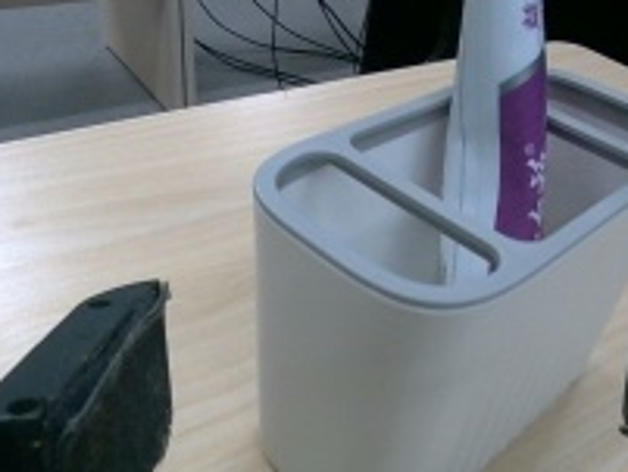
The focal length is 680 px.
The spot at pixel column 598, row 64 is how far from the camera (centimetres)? 59.1
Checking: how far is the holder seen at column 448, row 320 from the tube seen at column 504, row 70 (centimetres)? 9.4
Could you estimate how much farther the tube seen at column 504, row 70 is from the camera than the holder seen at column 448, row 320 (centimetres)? 5.8
